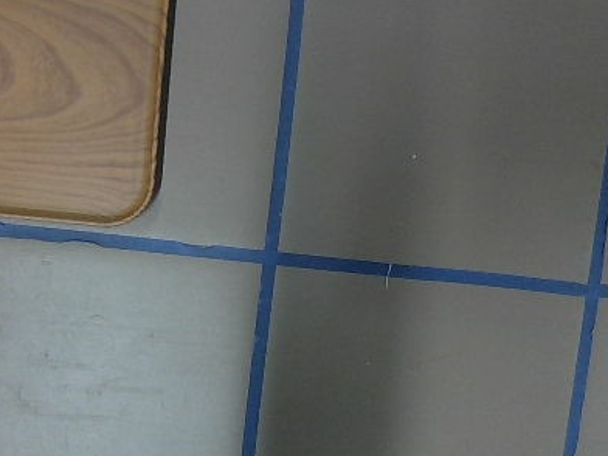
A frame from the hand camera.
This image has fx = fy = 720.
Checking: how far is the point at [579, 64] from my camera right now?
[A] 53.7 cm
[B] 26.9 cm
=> A
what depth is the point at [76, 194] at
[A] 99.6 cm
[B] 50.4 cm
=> B
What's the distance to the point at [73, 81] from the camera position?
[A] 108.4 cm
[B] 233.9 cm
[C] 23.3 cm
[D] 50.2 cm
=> D
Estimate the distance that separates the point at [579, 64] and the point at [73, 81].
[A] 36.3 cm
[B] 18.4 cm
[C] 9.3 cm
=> A
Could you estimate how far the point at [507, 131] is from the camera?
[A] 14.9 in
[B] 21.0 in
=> B
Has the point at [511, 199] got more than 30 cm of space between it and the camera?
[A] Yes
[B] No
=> A
